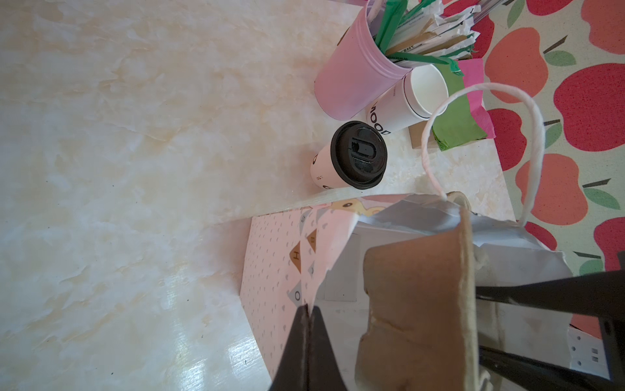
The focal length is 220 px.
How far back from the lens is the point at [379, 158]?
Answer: 30 centimetres
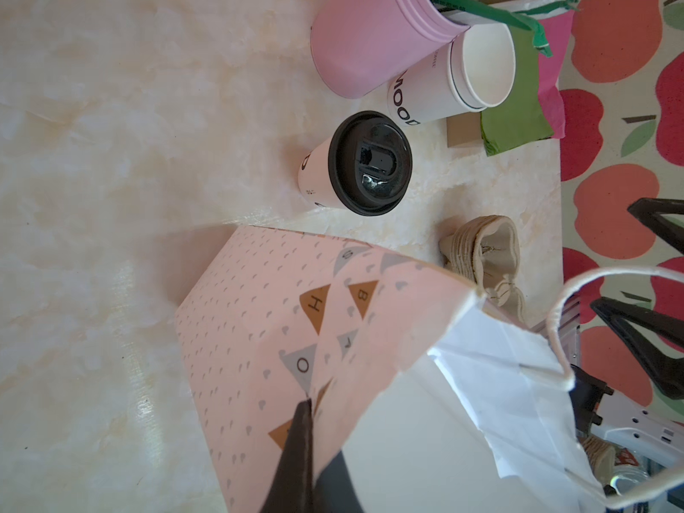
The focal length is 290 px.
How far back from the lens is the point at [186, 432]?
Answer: 30 centimetres
